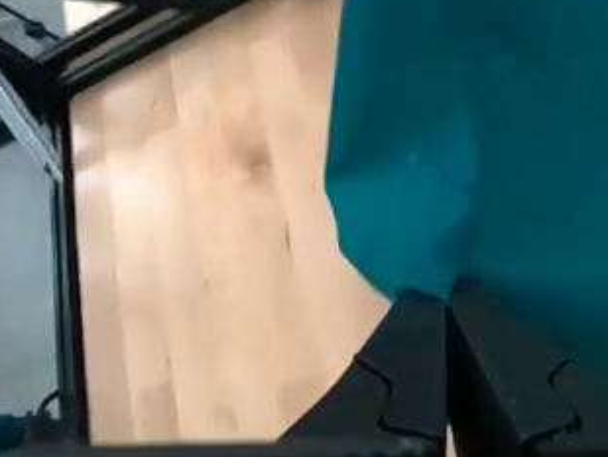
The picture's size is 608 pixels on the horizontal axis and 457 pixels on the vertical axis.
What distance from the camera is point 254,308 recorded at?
1.876 feet

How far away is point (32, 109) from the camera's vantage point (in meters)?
0.771

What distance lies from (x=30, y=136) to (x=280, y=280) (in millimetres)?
347

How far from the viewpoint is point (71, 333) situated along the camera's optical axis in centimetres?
65.8

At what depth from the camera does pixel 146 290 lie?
635 millimetres

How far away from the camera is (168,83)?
0.713m

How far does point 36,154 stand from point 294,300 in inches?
14.26

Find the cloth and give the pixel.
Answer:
[607, 184]

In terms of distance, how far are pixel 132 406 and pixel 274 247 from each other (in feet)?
0.623

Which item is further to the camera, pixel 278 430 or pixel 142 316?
pixel 142 316

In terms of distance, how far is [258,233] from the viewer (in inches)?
23.42

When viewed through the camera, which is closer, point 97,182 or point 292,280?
point 292,280

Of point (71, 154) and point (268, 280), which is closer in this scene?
point (268, 280)

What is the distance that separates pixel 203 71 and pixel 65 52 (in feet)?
0.622

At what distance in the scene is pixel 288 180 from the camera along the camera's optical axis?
59.8cm

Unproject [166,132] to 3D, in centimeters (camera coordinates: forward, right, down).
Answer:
(69.0, -14.1, -10.1)

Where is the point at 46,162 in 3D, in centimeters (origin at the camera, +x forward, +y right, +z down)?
(73.6, -27.8, -7.3)

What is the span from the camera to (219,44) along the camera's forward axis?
2.286 feet
